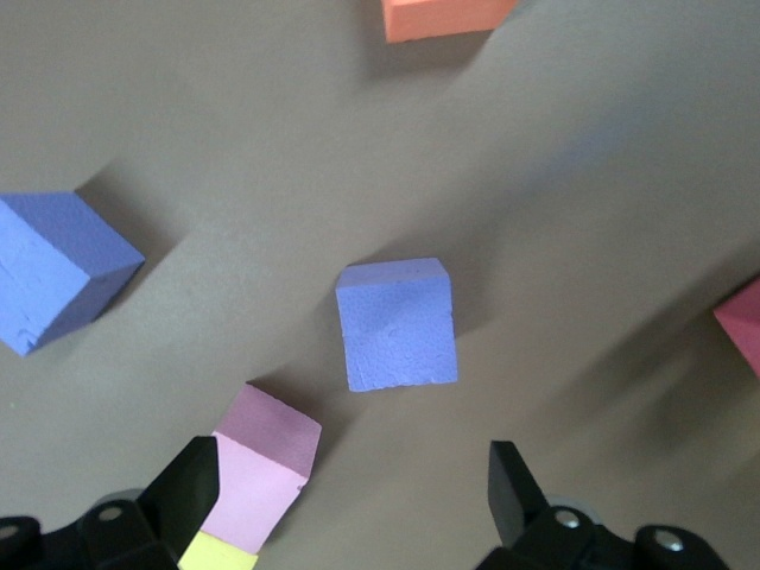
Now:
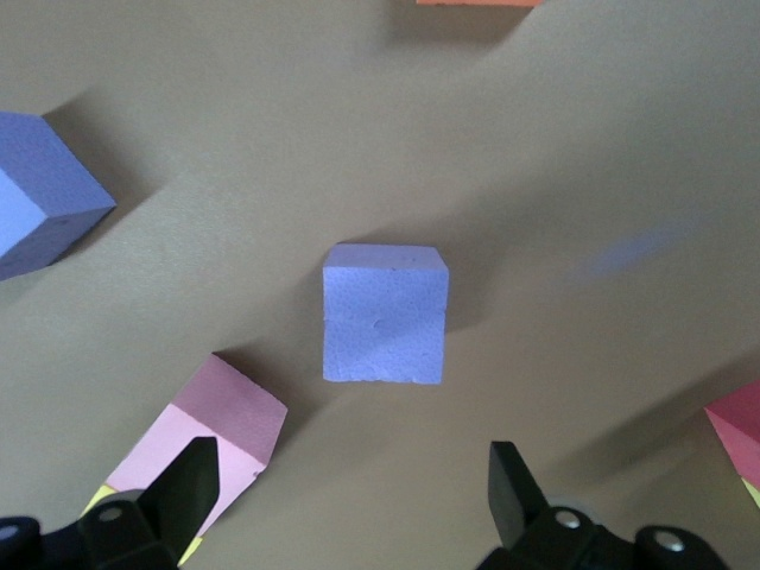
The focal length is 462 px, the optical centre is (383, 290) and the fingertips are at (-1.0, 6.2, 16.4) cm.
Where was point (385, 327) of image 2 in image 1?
[398, 336]
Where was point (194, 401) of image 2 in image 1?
[235, 428]
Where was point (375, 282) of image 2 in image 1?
[384, 295]
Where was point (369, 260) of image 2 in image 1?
[377, 277]
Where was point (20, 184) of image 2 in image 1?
[65, 253]
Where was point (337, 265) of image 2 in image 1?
[348, 285]
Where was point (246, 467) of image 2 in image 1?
[289, 482]
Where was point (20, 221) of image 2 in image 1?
[68, 285]
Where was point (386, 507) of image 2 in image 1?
[426, 510]
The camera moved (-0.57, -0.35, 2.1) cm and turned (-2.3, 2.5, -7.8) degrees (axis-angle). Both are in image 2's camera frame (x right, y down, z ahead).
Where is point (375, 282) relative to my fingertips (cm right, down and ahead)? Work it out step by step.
Same point in image 1: (384, 295)
Lens distortion: small
Corrected for the turn = (384, 295) rotated by (2.3, -2.5, 7.8) degrees = (364, 275)
Disparity in x = 364 - 375 = -11 px
Pixels from centre = 364 - 383 = -19 px
Depth = (focal length * move right - pixels from centre * move ahead) / disparity = (462 * (-0.57) - (-19) * 2.1) / (-11) = (-263.34 - (-39.9)) / (-11) = -223.44 / (-11) = 20.3 cm
Right of the camera = (x - centre x) * depth / focal length = (375 - 383) * 20.3 / 462 = -0.4 cm
Down from the camera = (y - centre y) * depth / focal length = (282 - 290) * 20.3 / 462 = -0.4 cm
Offset = (right, down, depth) - fingertips = (-0.4, -0.4, 20.3) - (-1.0, 6.2, 16.4) = (0.6, -6.6, 3.9) cm
Between the fingers? no
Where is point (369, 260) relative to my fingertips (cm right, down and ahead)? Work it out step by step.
Same point in image 1: (377, 277)
Lens distortion: small
Corrected for the turn = (377, 277) rotated by (2.3, -2.5, 7.8) degrees = (360, 256)
Disparity in x = 360 - 369 = -9 px, too small to triangulate
Depth by eye: about 22.8 cm
Right of the camera = (x - centre x) * depth / focal length = (369 - 383) * 22.8 / 462 = -0.7 cm
Down from the camera = (y - centre y) * depth / focal length = (260 - 290) * 22.8 / 462 = -1.5 cm
Offset = (right, down, depth) - fingertips = (-0.7, -1.5, 22.8) - (-1.0, 6.2, 16.4) = (0.3, -7.7, 6.4) cm
Between the fingers? no
